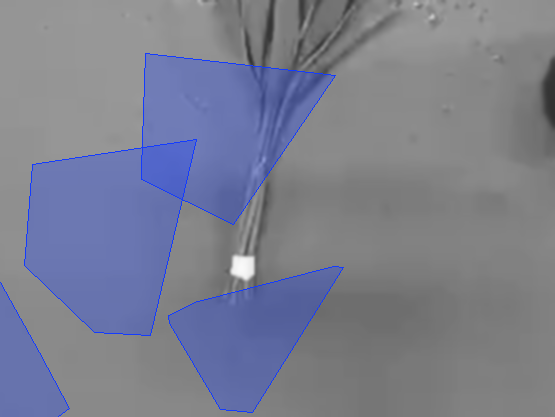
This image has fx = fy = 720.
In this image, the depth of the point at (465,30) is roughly 53.3 cm.
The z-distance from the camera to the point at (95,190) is 58.2 cm.
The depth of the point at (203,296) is 59.5 cm.
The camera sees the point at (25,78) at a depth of 56.7 cm.
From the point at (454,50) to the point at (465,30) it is 1.7 cm.
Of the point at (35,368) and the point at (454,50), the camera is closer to the point at (454,50).
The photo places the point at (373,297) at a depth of 58.4 cm.
